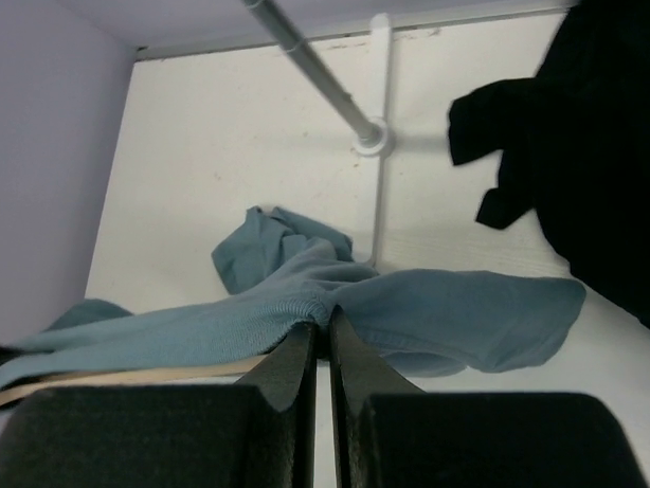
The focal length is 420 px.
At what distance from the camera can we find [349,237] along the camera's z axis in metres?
0.61

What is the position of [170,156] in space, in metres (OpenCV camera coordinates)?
(-0.297, -0.169, 0.805)

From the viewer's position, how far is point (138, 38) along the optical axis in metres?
0.88

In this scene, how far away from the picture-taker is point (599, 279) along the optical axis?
0.42 meters

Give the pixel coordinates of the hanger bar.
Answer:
(120, 374)

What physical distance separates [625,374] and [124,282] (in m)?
0.81

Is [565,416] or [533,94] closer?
[565,416]

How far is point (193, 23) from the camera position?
2.589ft

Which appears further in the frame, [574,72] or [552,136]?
[574,72]

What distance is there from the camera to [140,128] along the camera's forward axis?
33.84 inches

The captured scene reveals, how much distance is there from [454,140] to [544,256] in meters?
0.18

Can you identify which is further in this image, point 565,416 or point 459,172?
point 459,172

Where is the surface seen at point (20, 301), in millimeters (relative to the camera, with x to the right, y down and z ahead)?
(-592, 111, 804)

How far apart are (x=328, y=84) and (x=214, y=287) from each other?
0.41 m

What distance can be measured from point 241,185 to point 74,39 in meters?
0.49

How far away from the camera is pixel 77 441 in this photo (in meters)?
0.03

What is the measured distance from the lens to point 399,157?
0.59m

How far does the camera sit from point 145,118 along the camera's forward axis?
85.7 cm
